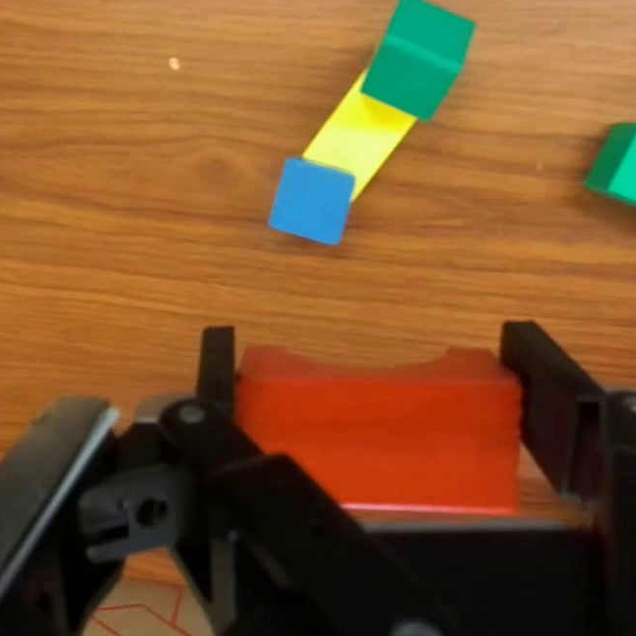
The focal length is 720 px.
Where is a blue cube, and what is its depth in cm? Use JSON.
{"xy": [312, 199], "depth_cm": 28.4}
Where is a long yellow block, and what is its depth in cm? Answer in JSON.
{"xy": [357, 140], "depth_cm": 30.8}
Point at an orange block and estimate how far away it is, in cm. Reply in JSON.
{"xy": [380, 442], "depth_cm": 15.3}
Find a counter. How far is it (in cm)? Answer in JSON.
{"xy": [20, 227], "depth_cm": 34.8}
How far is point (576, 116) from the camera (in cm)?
31.3
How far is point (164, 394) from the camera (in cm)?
35.8
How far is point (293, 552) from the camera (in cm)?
8.2
